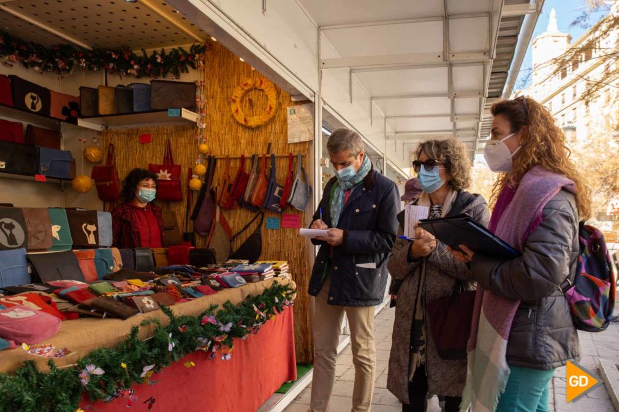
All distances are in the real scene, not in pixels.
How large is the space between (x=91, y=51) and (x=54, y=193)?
1445 mm

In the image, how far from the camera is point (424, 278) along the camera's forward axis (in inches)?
86.7

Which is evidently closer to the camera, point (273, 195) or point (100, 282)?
point (100, 282)

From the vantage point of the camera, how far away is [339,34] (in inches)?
179

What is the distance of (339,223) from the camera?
2.83 m

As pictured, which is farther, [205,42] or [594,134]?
[594,134]

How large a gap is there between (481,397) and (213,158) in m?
3.27

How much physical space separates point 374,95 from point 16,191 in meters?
4.71

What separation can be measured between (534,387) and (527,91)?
3697mm

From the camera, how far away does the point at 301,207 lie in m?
4.07

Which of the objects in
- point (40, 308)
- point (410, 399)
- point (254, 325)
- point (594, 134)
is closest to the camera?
point (40, 308)

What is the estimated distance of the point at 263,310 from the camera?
2.91m

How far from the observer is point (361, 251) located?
2.66 meters

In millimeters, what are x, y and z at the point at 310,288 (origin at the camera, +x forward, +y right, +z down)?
(2830, 6, 502)

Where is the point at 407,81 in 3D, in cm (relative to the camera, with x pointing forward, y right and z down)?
(607, 128, -164)

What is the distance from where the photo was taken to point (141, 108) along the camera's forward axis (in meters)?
4.21

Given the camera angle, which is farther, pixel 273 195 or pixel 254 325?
pixel 273 195

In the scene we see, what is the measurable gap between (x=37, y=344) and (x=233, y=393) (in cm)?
135

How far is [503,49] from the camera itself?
462 centimetres

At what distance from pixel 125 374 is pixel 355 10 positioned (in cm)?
343

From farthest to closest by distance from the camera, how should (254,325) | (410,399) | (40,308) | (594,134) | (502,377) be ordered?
1. (594,134)
2. (254,325)
3. (410,399)
4. (40,308)
5. (502,377)

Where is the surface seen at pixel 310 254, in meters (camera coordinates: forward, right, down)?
(4.15, 0.01, 0.44)

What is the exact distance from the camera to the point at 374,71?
5586 mm
